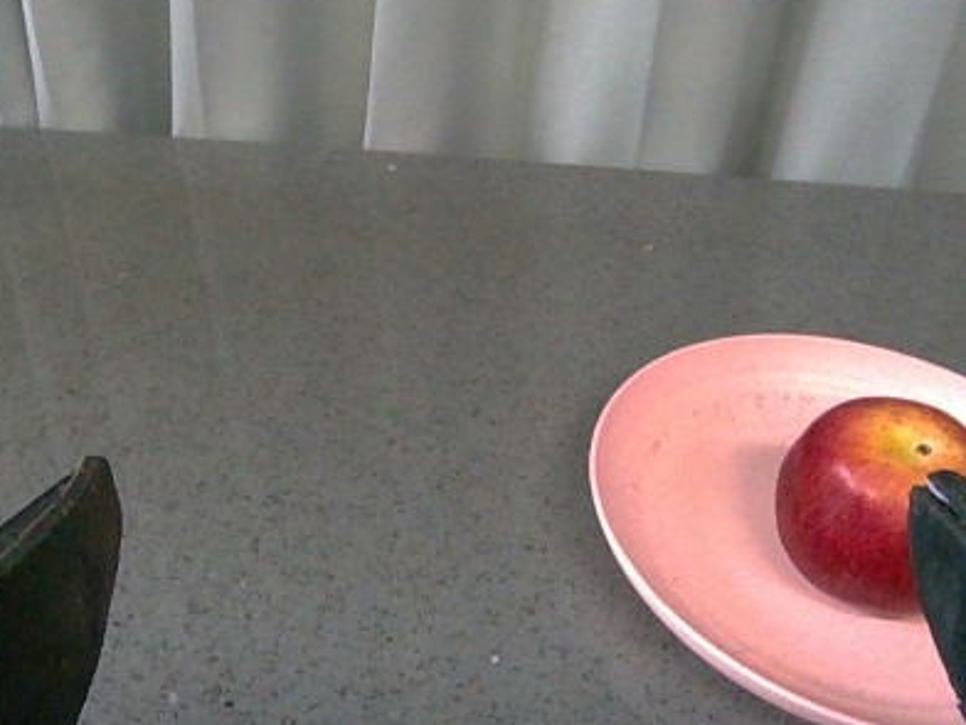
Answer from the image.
- I need the distance between the fingertips and the plate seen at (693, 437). (Unit: inches)
- 15.2 inches
- In this picture, how far from the camera is the apple? (Unit: inches)
- 14.2 inches
- Lateral shift needed to align the end effector with the apple? (Unit: inches)
- 6.0 inches right
